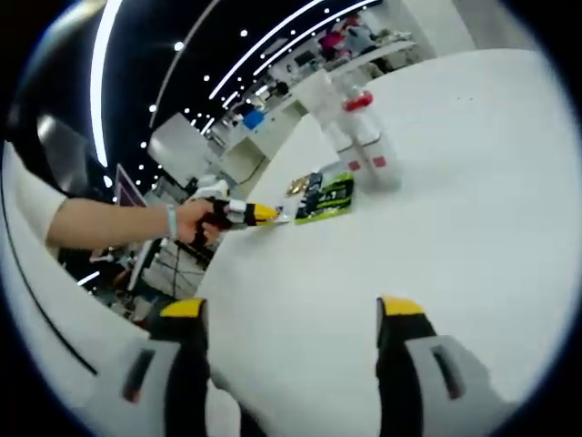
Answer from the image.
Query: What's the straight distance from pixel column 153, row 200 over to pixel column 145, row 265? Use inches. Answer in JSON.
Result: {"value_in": 209.8}
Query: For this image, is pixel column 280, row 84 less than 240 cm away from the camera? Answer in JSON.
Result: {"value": false}
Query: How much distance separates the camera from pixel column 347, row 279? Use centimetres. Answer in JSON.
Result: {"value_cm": 20.7}
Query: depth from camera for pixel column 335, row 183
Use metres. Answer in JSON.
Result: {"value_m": 0.342}
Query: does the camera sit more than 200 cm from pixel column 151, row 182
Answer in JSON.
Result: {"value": true}
